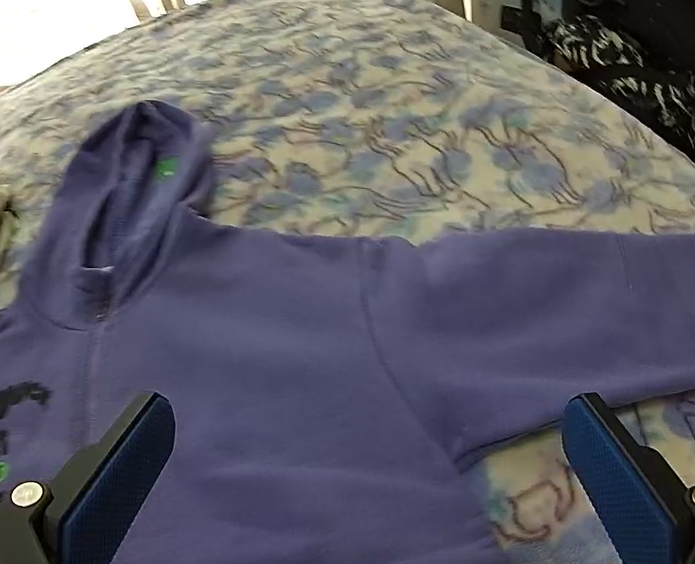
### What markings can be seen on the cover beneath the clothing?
It has bluish-purple blotches and dark curving lines on a pale background.

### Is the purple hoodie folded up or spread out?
The purple hoodie is spread out flat.

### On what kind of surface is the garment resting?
It is resting on a bed covered with a patterned blanket.

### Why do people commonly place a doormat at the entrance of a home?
A doormat allows people to wipe dirt and moisture from their shoes before entering.

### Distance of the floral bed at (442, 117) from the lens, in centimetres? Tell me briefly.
Around 49.5 centimetres.

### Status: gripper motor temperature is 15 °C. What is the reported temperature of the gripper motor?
15 °C.

